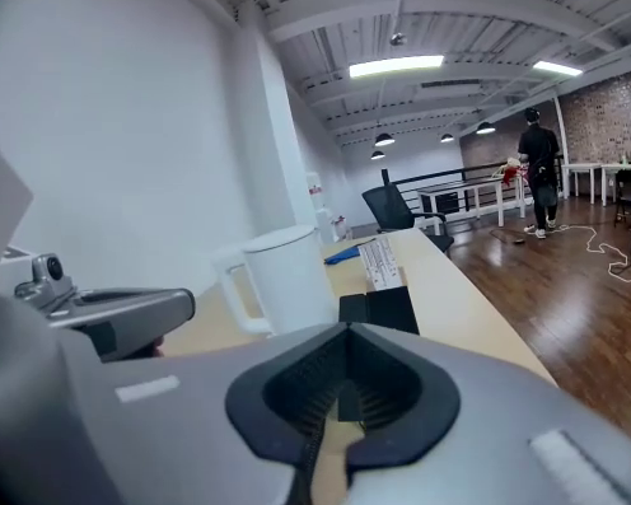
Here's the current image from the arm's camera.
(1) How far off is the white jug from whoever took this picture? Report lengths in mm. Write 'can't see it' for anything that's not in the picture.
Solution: 303 mm
